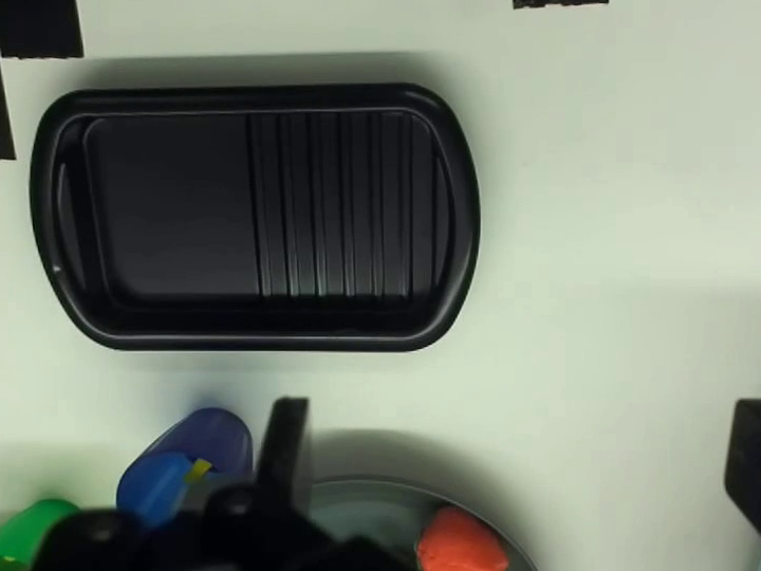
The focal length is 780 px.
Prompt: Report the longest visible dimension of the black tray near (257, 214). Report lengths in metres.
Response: about 0.257 m

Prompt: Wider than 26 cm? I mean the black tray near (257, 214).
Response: no

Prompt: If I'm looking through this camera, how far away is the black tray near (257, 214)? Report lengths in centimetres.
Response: about 46.6 cm

